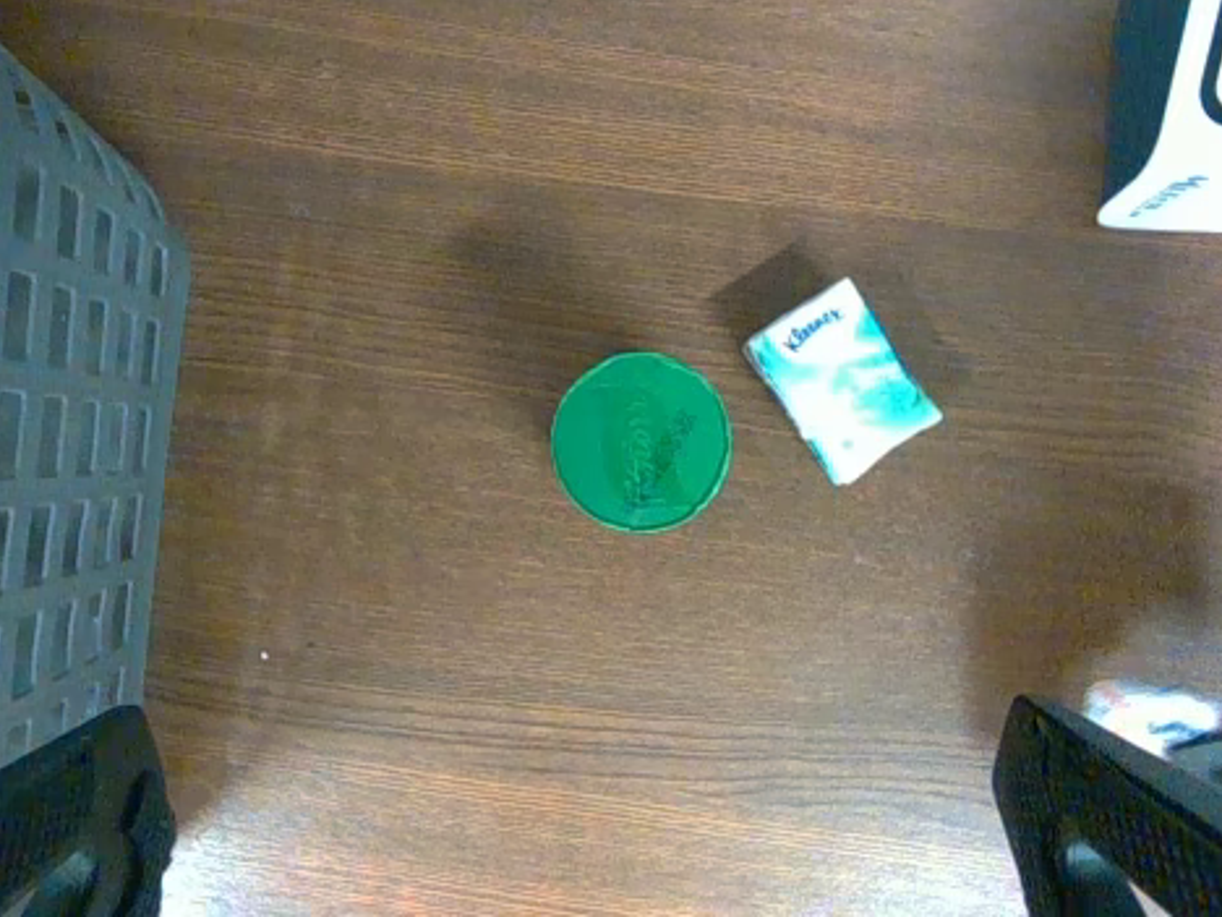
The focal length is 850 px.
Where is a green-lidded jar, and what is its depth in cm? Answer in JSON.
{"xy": [643, 432], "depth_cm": 31.1}
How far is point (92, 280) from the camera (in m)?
0.313
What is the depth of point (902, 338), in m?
0.391
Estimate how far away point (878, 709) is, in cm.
38.7
